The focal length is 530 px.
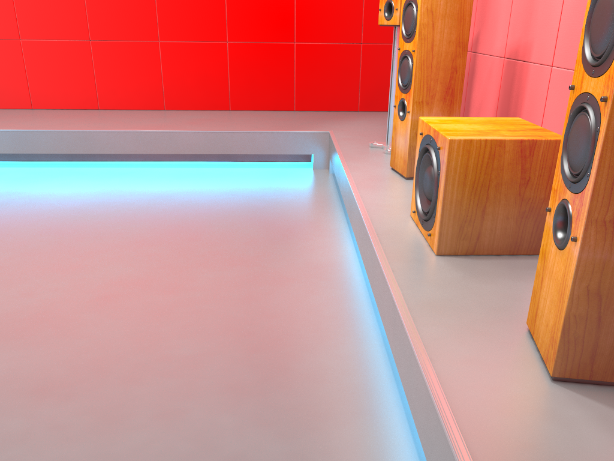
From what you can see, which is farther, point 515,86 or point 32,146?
point 32,146

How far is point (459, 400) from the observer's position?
39.6 inches

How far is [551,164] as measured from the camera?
1.53 meters

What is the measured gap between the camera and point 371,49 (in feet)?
13.1

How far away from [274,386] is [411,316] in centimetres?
42

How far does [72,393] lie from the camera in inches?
54.6

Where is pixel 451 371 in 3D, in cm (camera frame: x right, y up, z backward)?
(30, -29, -109)

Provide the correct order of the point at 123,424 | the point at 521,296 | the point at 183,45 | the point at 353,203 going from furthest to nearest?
the point at 183,45
the point at 353,203
the point at 521,296
the point at 123,424

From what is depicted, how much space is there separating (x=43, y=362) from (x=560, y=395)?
1330mm

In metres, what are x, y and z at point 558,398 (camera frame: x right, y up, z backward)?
(0.48, -0.32, -1.01)

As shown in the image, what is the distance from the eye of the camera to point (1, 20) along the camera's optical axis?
3819mm

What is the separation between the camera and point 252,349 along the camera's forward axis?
1.58m

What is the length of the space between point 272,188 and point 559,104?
1.58 m

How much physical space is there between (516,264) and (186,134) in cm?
238

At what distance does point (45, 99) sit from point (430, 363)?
390 cm

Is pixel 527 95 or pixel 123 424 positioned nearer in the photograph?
pixel 123 424

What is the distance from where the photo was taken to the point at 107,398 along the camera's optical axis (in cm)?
137

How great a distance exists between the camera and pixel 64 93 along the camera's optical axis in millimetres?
4021

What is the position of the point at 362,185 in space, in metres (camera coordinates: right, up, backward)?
(0.24, 0.20, -2.31)

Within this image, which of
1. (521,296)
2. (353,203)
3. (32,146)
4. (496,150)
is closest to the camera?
(521,296)

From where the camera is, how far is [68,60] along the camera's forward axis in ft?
12.9

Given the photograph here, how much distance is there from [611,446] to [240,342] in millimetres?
1015

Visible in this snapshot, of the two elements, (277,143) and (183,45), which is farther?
(183,45)
